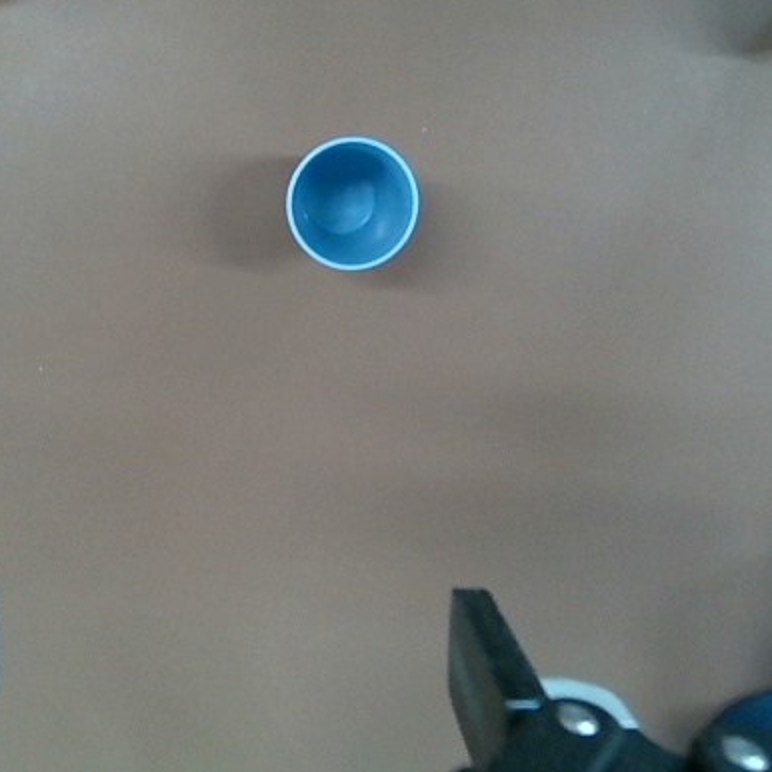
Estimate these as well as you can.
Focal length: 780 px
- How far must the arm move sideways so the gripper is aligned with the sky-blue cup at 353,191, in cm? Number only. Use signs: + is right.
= 6.6
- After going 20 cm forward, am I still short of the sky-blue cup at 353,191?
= yes
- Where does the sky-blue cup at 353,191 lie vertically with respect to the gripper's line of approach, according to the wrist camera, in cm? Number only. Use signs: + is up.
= 11.0
